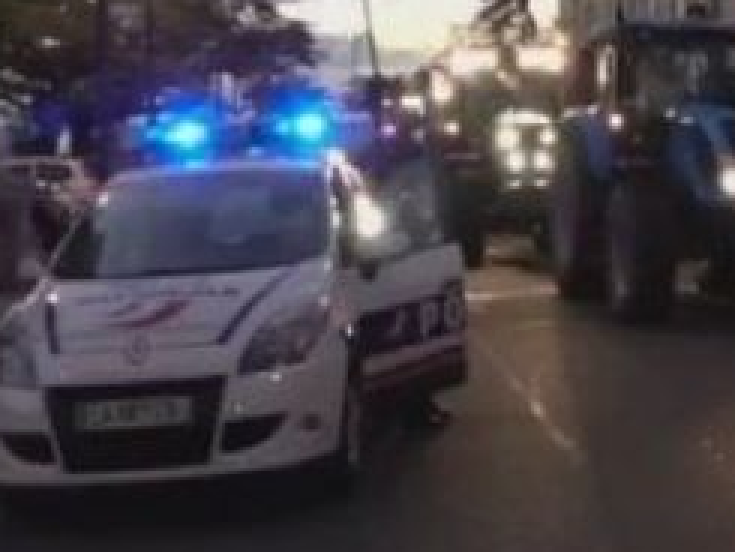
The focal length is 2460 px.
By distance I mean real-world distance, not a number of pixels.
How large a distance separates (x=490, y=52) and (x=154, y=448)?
22.0 metres

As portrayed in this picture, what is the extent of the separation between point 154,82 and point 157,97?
3.64 metres

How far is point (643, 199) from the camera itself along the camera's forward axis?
20233 mm

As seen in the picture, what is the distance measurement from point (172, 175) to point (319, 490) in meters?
2.37

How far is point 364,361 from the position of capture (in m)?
12.7

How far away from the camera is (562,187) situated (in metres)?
23.2

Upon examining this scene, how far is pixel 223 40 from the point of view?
64959 mm

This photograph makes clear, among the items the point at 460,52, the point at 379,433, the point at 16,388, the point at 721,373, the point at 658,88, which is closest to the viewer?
the point at 16,388

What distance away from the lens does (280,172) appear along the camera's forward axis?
43.3ft

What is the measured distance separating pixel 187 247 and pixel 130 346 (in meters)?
1.54

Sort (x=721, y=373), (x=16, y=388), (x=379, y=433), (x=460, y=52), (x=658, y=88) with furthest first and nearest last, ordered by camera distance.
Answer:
(x=460, y=52)
(x=658, y=88)
(x=721, y=373)
(x=379, y=433)
(x=16, y=388)

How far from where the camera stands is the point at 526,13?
79481 millimetres

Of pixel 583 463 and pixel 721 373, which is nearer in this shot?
pixel 583 463

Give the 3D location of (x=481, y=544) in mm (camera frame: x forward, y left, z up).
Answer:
(10419, -480, -1128)

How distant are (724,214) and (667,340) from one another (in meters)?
1.44

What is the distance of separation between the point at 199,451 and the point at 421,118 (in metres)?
21.4

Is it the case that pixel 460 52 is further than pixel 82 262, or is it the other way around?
pixel 460 52

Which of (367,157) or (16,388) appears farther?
(367,157)

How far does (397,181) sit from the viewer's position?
15.1 meters

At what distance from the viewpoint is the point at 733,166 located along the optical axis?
2022 centimetres

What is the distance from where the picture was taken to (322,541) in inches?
422

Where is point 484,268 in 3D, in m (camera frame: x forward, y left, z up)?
(29.14, -1.38, 0.09)

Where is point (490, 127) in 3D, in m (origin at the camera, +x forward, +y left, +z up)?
(30.33, -1.51, 1.83)
